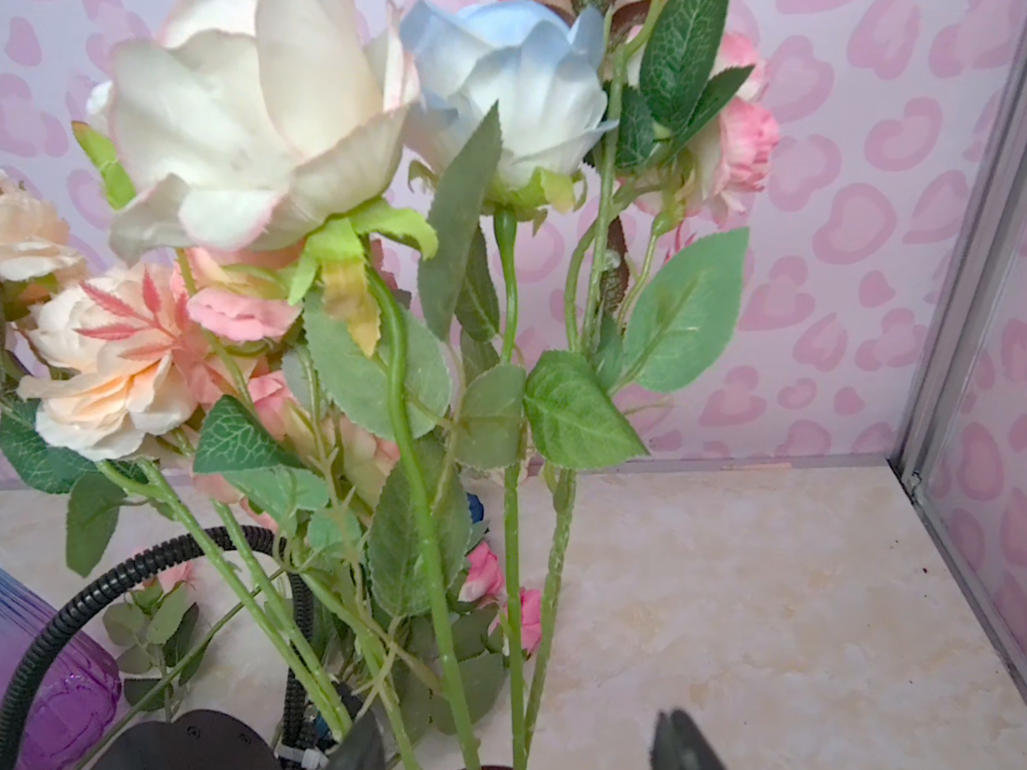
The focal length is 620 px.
Suppose this photo were printed on window glass so it reads correctly from indoors. Seen from indoors, is the pale blue rose at [505, 54] to the left or right of the leaf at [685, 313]?
Answer: Left
Turn the image upside down: which of the leaf or the pale blue rose at [505, 54] would now appear lower?
Answer: The pale blue rose
If the leaf were shoved to the left across the picture, would it head toward the middle or the edge?
Answer: The middle
